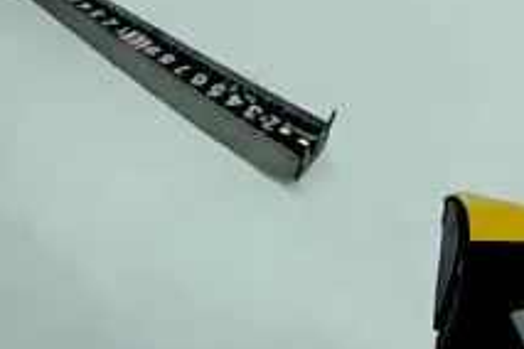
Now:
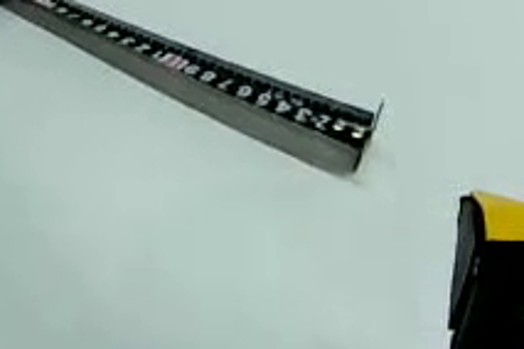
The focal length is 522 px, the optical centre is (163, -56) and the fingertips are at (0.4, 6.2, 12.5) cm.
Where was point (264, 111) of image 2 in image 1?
[214, 103]
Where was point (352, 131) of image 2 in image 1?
[299, 137]
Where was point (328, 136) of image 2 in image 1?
[273, 139]
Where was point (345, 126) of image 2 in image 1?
[292, 131]
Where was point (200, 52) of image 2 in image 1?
[164, 34]
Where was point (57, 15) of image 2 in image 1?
out of view
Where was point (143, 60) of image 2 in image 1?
[110, 35]
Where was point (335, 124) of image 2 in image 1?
[283, 127]
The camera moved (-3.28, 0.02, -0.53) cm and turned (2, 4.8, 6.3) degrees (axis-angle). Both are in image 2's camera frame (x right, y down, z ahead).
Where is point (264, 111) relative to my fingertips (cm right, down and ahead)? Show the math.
In image 1: (214, 103)
Lens distortion: small
Without the rotation = (214, 103) rotated by (-2, -4.8, -6.3) degrees = (189, 118)
Shift in x = 189 - 264 = -75 px
Pixels from centre = 189 - 163 = 26 px
Depth = (focal length · move right - pixels from centre · move ahead) / shift = (522 · (-3.28) - 26 · (-0.53)) / (-75) = (-1712.16 - (-13.78)) / (-75) = -1698.38 / (-75) = 22.6 cm
Right of the camera ≈ 4.6 cm
Down from the camera ≈ 7.7 cm
From the fingertips = (right, down, depth) - fingertips = (4.6, 7.7, 22.6) - (0.4, 6.2, 12.5) = (4.2, 1.5, 10.1) cm
Between the fingers? no
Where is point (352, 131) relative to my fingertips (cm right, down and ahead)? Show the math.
In image 1: (299, 137)
Lens distortion: too large to triangulate
Estimated depth ≈ 20.6 cm
Right of the camera ≈ 8.2 cm
Down from the camera ≈ 8.1 cm
From the fingertips = (right, down, depth) - fingertips = (8.2, 8.1, 20.6) - (0.4, 6.2, 12.5) = (7.8, 1.9, 8.1) cm
Between the fingers? no
